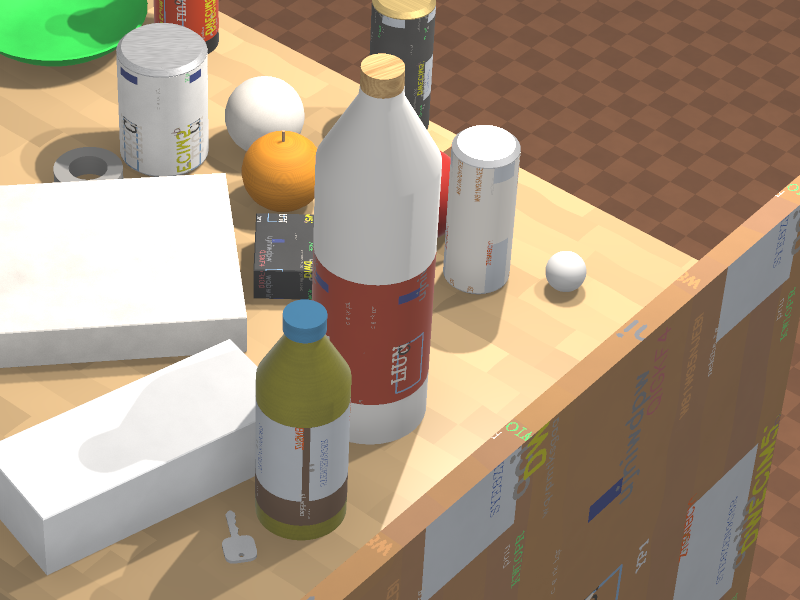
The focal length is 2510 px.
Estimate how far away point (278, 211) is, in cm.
204.5
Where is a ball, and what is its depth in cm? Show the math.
Position in the image: (565, 271)
Edge pixels: (545, 271), (585, 271)
Apparent size = 585 − 545 = 40 px
Real size ≈ 3.2 cm
Distance = focal length × real size / apparent size = 2510 × 3.2 / 40 = 200.8 cm
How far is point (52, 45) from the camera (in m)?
2.216
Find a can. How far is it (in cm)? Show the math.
Position in the image: (163, 99)
Edge pixels: (161, 23), (163, 175)
Apparent size = √((163 − 161)² + (175 − 23)²) = 152 px
Real size ≈ 12.5 cm
Distance = focal length × real size / apparent size = 2510 × 12.5 / 152 = 206.4 cm
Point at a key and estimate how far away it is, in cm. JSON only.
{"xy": [238, 544], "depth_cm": 176.9}
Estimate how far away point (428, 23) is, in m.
2.062
